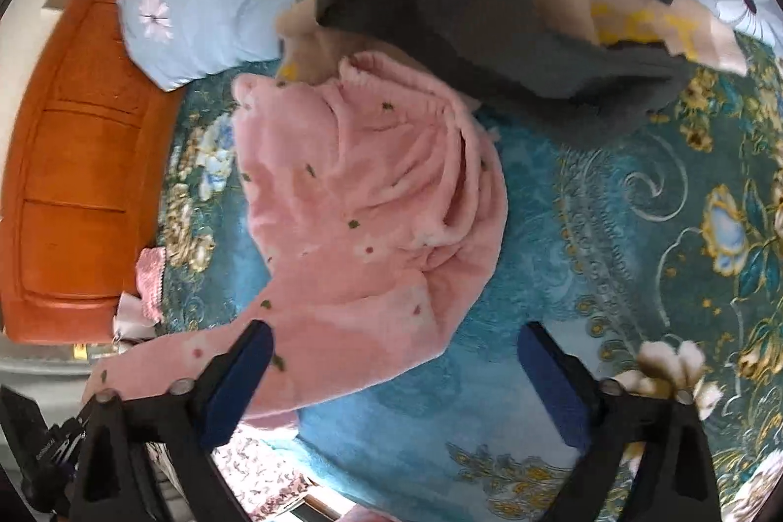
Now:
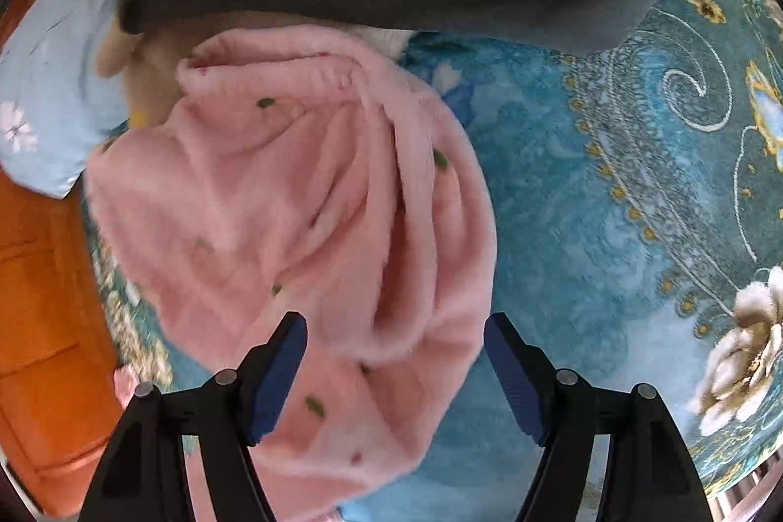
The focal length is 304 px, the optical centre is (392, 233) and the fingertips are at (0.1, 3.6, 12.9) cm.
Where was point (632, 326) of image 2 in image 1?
[551, 322]
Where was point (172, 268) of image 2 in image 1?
[278, 177]
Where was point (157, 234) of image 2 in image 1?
[281, 151]
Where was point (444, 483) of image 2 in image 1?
[387, 408]
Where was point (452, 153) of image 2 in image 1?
[492, 170]
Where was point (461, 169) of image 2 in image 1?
[495, 181]
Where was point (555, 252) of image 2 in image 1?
[515, 253]
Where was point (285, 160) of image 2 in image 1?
[385, 143]
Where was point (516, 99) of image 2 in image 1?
[524, 160]
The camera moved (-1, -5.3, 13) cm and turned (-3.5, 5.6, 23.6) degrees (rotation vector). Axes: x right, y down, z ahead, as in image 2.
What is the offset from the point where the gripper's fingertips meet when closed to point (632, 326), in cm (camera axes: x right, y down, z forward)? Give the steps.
Same point in image 1: (551, 322)
Lens distortion: too large to triangulate
Estimated depth ≈ 15.5 cm
Right of the camera ≈ 16.7 cm
Down from the camera ≈ 6.5 cm
From the fingertips = (right, down, depth) - fingertips = (16.7, 6.5, 15.5) - (0.1, 3.6, 12.9) = (16.6, 2.9, 2.6) cm
Is that point where the fingertips would close? no
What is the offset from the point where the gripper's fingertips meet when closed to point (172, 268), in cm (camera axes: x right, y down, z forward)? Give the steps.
Same point in image 1: (278, 177)
Lens distortion: too large to triangulate
Estimated depth ≈ 21.1 cm
Right of the camera ≈ -19.0 cm
Down from the camera ≈ 3.1 cm
From the fingertips = (right, down, depth) - fingertips = (-19.0, 3.1, 21.1) - (0.1, 3.6, 12.9) = (-19.1, -0.5, 8.2) cm
Is that point where the fingertips would close? no
